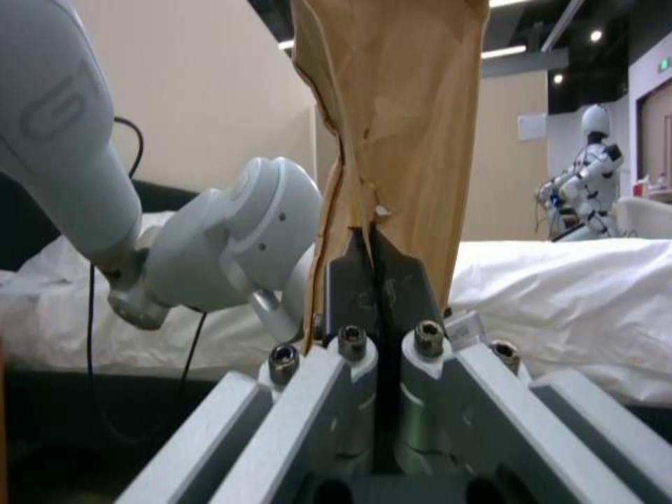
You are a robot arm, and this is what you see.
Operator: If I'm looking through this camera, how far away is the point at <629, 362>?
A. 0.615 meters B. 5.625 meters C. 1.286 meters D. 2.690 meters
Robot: A
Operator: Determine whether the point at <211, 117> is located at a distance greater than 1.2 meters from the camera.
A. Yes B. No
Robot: A
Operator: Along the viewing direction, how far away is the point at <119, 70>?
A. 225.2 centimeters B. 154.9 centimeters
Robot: B
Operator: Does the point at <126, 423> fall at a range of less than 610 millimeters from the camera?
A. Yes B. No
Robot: B
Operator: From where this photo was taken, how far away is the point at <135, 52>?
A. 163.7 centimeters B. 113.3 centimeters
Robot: A
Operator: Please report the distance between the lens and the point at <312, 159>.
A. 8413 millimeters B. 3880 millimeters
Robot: B
